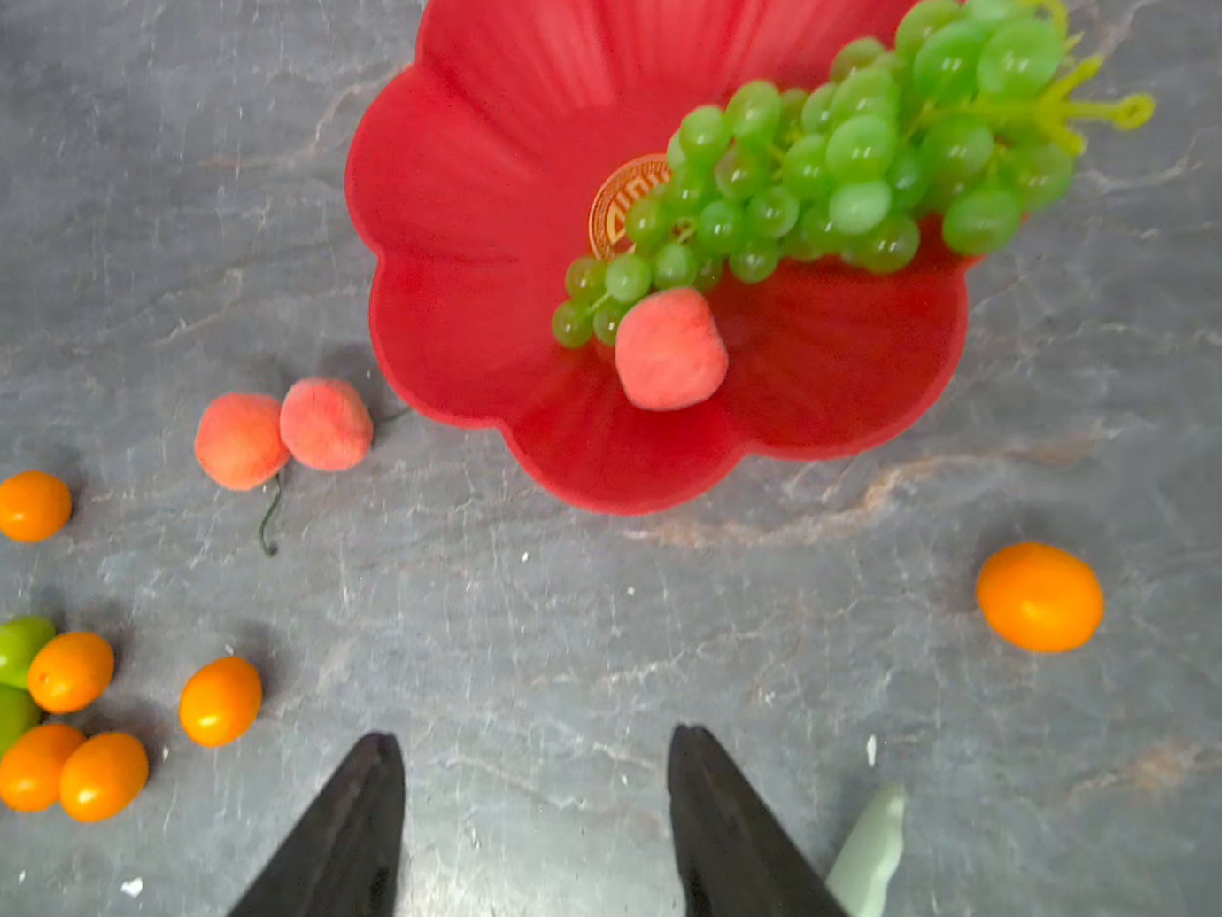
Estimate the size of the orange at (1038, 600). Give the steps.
Physical size ≈ 3.2 cm
Edges: (1016, 645), (1063, 551)
Size in pixels = √((1063 − 1016)² + (645 − 551)²) = 105 px
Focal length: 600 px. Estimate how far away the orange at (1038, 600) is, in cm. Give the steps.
Depth = focal length × physical size / size in pixels = 600 × 3.2 / 105 = 18.3 cm
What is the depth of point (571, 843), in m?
0.23
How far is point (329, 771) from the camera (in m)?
0.26
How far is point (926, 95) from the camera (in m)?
0.18
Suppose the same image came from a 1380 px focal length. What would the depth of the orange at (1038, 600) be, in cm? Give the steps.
Depth = focal length × physical size / size in pixels = 1380 × 3.2 / 105 = 42.1 cm
